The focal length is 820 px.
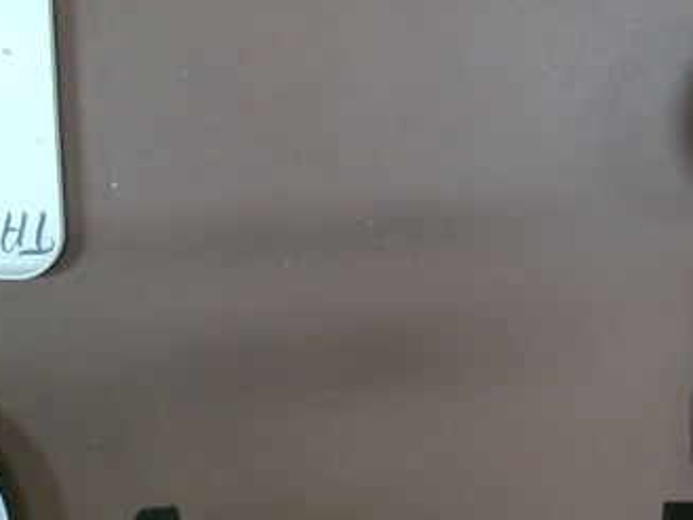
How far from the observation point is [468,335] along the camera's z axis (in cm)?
56.7

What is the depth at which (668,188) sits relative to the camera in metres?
0.523

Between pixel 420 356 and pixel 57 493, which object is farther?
pixel 57 493

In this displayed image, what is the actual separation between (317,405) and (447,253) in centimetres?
14.5

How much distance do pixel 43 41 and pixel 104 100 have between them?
5.7 cm

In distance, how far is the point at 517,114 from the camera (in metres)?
0.537

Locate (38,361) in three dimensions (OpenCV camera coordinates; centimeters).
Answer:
(-21.9, 7.3, 63.7)

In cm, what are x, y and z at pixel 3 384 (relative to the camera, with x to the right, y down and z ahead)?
(-24.7, 9.0, 64.5)

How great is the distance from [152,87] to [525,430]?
1.161 feet

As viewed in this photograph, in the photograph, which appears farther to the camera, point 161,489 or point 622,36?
point 161,489

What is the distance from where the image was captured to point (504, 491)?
0.579m

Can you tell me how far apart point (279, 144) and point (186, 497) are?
0.269m

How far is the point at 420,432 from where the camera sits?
585 millimetres

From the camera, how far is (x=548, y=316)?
1.816 ft

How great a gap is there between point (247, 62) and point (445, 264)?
0.194 m

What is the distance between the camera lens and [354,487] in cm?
60.1

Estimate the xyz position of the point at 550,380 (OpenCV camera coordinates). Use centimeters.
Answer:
(14.3, 8.4, 56.0)

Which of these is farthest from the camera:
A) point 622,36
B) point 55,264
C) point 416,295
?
point 55,264

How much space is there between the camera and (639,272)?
536mm

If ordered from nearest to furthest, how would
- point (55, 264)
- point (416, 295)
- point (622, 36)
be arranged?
1. point (622, 36)
2. point (416, 295)
3. point (55, 264)

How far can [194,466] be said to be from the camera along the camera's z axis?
2.049 ft

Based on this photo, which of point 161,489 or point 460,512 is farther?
point 161,489

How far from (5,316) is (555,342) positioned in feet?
1.301
